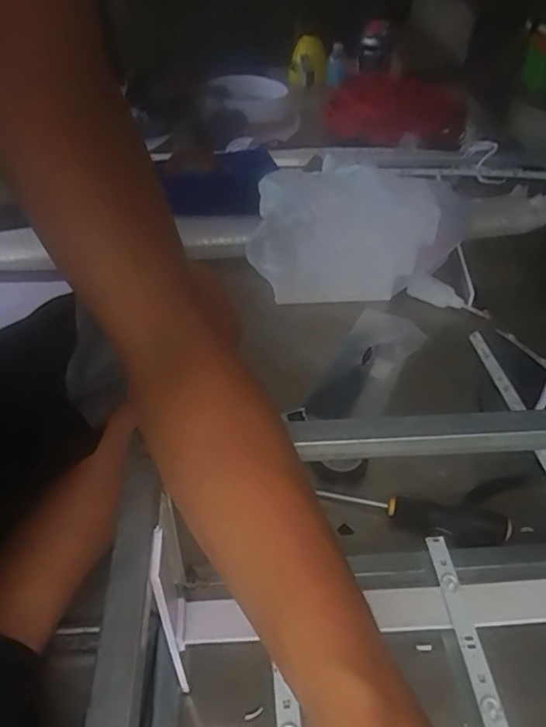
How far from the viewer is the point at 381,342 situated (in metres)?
0.684

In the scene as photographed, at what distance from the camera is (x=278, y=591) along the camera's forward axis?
0.241 m

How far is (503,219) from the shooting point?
801 millimetres

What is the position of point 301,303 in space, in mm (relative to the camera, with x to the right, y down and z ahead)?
(39, -83, 752)

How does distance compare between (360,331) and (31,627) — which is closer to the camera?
(31,627)

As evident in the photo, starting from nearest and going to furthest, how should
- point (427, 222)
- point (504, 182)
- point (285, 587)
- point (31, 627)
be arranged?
point (285, 587), point (31, 627), point (427, 222), point (504, 182)

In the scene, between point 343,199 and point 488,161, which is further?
point 488,161

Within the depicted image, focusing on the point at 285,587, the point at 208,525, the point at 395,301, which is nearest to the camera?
the point at 285,587

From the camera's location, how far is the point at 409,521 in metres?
0.516

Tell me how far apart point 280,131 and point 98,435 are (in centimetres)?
89.2

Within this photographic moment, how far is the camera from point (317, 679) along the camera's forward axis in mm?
222

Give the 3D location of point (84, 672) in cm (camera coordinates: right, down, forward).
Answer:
(-14.9, 24.4, 43.0)

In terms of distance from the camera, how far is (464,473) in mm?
556

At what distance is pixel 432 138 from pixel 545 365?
673 millimetres

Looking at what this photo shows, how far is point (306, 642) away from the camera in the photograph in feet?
0.751

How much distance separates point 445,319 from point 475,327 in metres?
0.041

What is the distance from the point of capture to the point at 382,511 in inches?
20.79

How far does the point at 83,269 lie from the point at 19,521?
26.9 cm

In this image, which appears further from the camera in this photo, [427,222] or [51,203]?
[427,222]

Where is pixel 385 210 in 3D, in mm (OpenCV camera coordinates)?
(146, -199, 705)

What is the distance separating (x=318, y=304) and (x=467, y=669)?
1.628ft

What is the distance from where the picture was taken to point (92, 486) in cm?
45.8

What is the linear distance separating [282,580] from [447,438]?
0.502 feet
